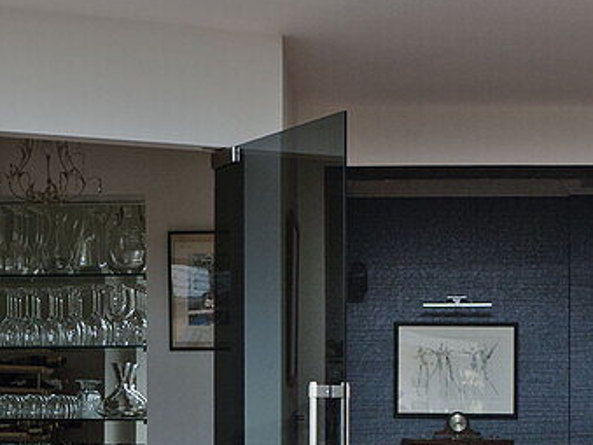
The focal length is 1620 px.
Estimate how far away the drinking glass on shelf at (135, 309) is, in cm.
730.1
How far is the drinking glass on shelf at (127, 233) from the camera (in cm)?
727.7
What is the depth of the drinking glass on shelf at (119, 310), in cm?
727.0
